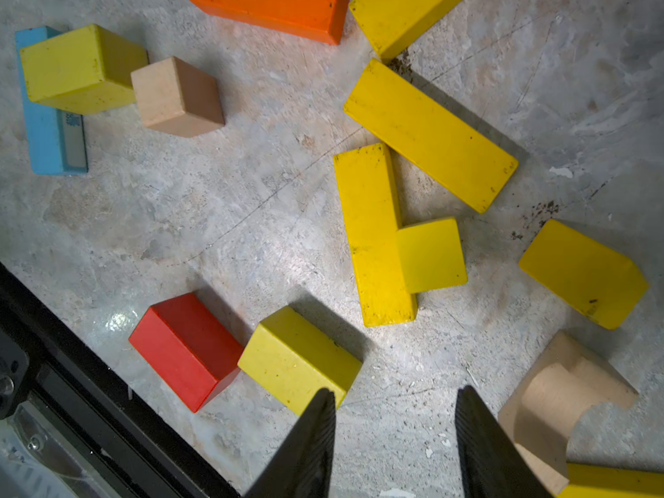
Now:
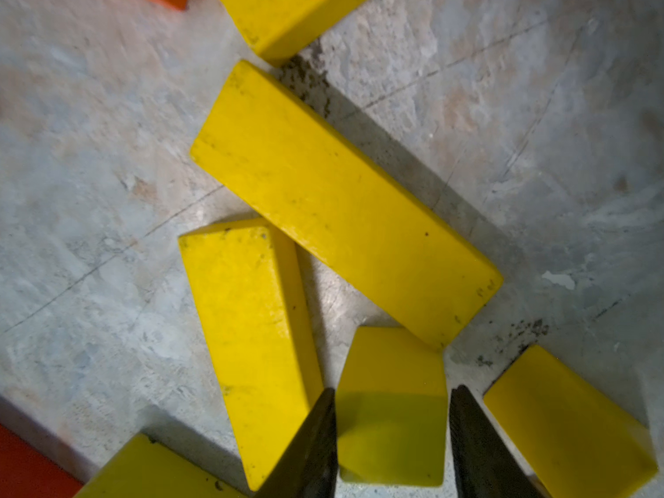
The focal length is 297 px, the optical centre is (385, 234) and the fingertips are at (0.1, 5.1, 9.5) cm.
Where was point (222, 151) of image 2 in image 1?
[360, 104]
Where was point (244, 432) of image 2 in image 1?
[363, 280]
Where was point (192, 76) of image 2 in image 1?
[339, 76]
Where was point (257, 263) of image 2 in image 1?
[376, 164]
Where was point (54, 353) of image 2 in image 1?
[243, 251]
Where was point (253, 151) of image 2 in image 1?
[376, 102]
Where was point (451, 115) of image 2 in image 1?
[482, 78]
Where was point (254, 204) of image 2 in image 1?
[374, 131]
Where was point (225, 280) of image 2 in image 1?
[357, 176]
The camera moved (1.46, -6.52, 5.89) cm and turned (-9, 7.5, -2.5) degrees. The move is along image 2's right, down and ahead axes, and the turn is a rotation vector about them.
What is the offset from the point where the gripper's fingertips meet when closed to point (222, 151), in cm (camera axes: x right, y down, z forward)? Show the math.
Match in image 1: (360, 104)
Lens distortion: small, but non-square pixels can throw off triangulation
Depth ≈ 7.8 cm
Right of the camera = (x − centre x) × depth ÷ focal length = (222 − 385) × 7.8 ÷ 297 = -4.3 cm
Down from the camera = (y − centre y) × depth ÷ focal length = (151 − 234) × 7.8 ÷ 297 = -2.2 cm
Offset = (right, down, depth) − fingertips = (-4.3, -2.2, 7.8) − (0.1, 5.1, 9.5) = (-4.4, -7.3, -1.7) cm
If I closed now, would that point be between the fingertips? no
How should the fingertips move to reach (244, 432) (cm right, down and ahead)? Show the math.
Match in image 1: (363, 280)
Lens distortion: small
Corrected for the turn = (363, 280) rotated by (9, -7.5, 2.5) degrees = (323, 231)
Shift in y = 231 − 432 = -201 px
Pixels from centre = 231 − 234 = -3 px
Depth = (focal length × move down − pixels from centre × move ahead) ÷ shift = (297 × (-6.52) − (-3) × 5.89) ÷ (-201) = (-1936.44 − (-17.67)) ÷ (-201) = -1918.77 ÷ (-201) = 9.5 cm
Right of the camera ≈ -4.6 cm
Down from the camera ≈ 6.0 cm
Offset = (right, down, depth) − fingertips = (-4.6, 6.0, 9.5) − (0.1, 5.1, 9.5) = (-4.7, 0.9, 0.0) cm
If I closed now, would that point be between the fingertips? maybe
